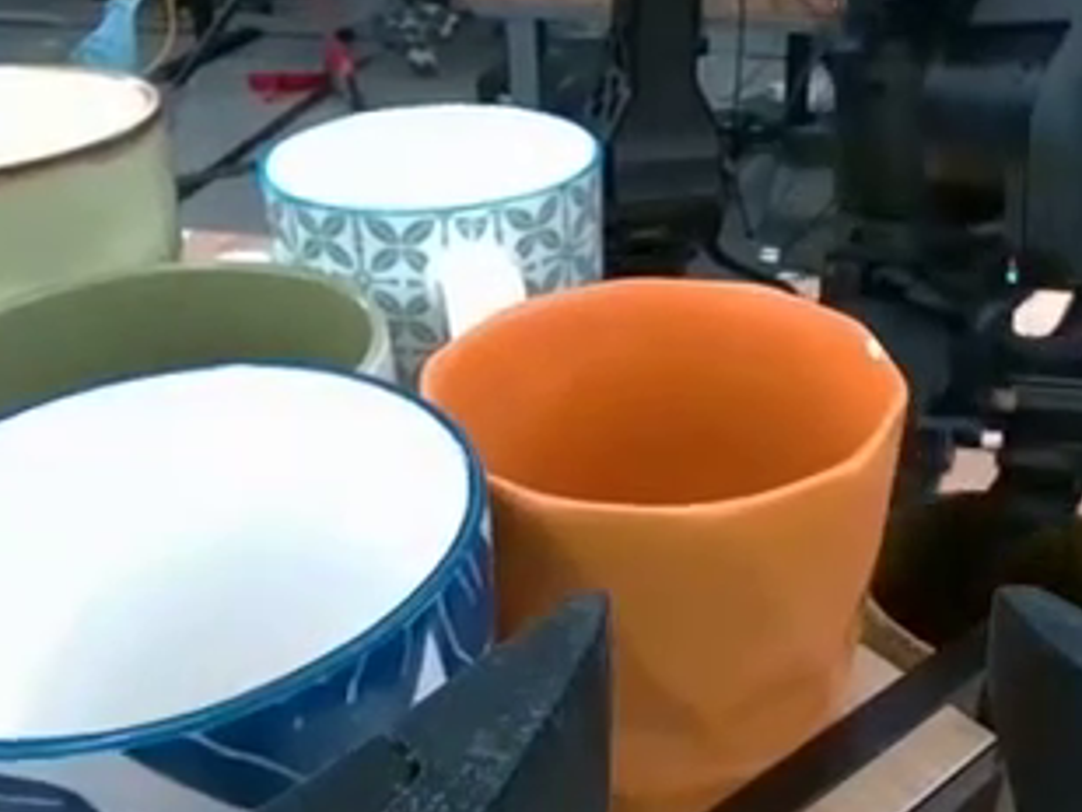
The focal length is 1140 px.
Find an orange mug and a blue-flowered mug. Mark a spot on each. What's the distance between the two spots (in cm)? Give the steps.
Orange mug: pixel (677, 411), depth: about 24.2 cm
Blue-flowered mug: pixel (404, 187), depth: about 26.2 cm
Gap across the image: about 8.3 cm
Depth gap = 26.2 - 24.2 = 2.0 cm
Total distance = sqrt(gap across the image^2 + depth gap^2) = sqrt(8.3^2 + 2.0^2) = 8.5 cm
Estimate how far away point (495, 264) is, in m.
0.26
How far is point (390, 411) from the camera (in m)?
0.17
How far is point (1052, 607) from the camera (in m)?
0.10
